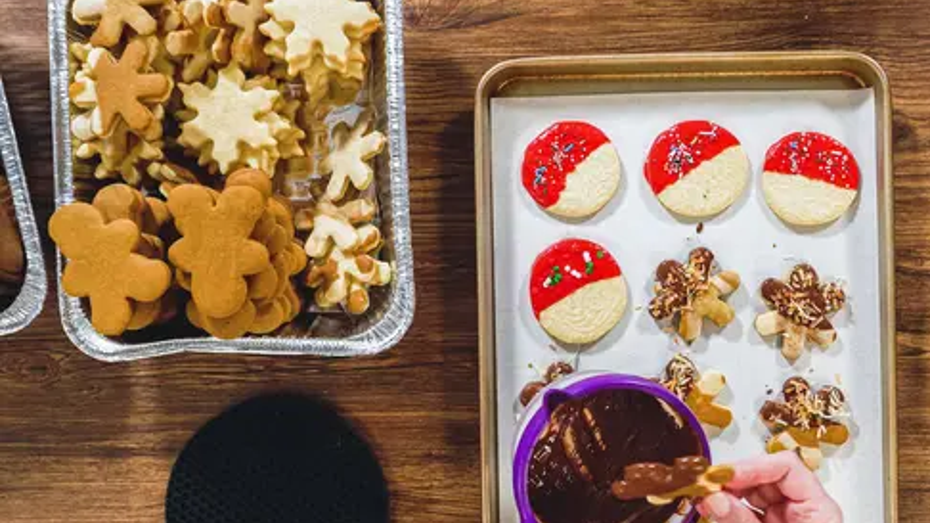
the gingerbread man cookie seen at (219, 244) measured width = 87 millimetres
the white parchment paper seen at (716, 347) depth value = 1132 millimetres
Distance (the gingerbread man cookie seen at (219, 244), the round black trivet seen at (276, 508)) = 254 millimetres
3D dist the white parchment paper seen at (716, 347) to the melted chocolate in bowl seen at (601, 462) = 190 millimetres
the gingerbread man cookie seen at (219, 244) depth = 967 millimetres
